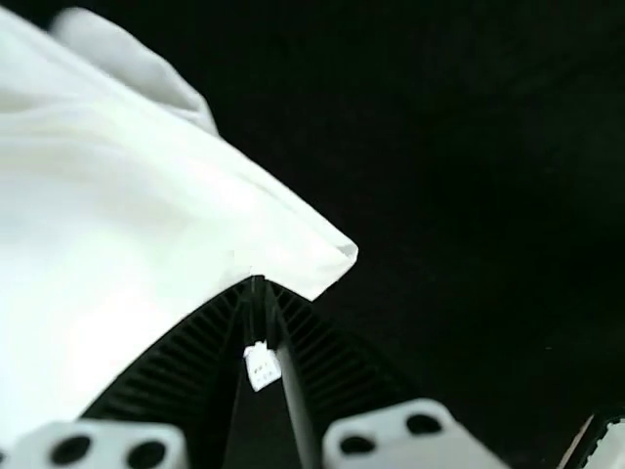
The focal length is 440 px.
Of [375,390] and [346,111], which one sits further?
[346,111]

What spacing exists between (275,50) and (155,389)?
0.365 ft

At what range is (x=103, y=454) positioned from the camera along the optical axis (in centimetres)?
6.8

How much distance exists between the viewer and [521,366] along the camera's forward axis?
8.04 inches

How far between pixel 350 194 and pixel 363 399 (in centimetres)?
9.6

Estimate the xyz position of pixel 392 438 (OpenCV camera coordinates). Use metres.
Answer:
(0.014, 0.035, 0.075)

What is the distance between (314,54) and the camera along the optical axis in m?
0.147

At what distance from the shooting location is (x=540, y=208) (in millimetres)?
169

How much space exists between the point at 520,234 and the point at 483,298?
3.2 cm

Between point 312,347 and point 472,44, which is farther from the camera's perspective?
point 472,44

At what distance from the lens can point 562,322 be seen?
7.56 inches

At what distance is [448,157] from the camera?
6.33 inches

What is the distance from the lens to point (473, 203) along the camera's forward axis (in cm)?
16.9

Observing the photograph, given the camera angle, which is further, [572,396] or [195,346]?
[572,396]

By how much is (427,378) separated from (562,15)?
0.158 m

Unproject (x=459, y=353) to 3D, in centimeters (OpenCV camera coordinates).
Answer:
(6.8, 5.5, 20.3)

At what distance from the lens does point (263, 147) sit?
16.3 centimetres

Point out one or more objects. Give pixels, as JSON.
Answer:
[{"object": "small white tag", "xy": [261, 367]}, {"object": "white shirt", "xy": [128, 244]}]
